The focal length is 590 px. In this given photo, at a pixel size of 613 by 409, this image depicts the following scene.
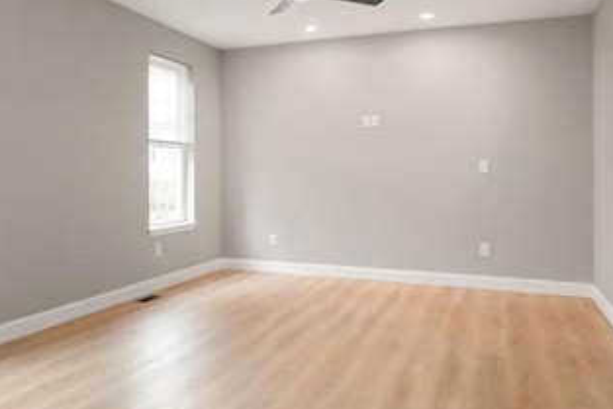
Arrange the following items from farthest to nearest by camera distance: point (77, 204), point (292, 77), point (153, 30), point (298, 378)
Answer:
point (292, 77)
point (153, 30)
point (77, 204)
point (298, 378)

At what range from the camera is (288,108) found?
665 cm

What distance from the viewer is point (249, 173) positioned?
685 cm

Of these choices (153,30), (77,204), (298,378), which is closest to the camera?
(298,378)

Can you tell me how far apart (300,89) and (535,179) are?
102 inches

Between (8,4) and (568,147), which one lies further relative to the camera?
(568,147)

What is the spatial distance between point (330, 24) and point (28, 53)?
295 cm

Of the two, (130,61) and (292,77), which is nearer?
(130,61)

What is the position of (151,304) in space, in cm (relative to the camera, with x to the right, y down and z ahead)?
(-138, 87, 514)

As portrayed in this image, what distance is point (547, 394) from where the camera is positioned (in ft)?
11.0

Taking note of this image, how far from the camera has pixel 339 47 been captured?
21.1 feet

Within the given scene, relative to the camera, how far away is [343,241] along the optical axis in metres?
6.53

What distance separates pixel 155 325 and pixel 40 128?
172cm

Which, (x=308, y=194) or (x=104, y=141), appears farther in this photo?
(x=308, y=194)

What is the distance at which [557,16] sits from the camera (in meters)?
5.76

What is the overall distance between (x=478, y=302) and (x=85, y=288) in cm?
343

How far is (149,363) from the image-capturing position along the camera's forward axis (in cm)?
360

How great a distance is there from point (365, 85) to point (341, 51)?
1.52 ft

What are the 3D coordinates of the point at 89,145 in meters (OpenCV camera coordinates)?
(-1.80, -0.49, 4.66)

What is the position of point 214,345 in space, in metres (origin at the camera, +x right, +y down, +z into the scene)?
(-0.64, 0.94, 4.00)

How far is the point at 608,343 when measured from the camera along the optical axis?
4323mm

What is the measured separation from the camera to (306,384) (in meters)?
3.33

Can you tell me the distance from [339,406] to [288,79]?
14.3ft
